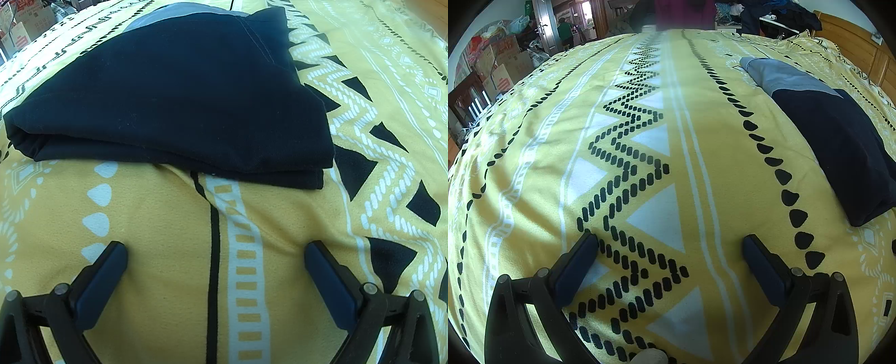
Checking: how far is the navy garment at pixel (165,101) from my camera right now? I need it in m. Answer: 0.11
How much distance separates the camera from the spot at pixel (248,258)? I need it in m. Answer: 0.09
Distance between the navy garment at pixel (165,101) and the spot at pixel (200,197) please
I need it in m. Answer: 0.06
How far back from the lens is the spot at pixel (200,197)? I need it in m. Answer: 0.11
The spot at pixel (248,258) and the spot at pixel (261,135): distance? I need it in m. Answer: 0.06
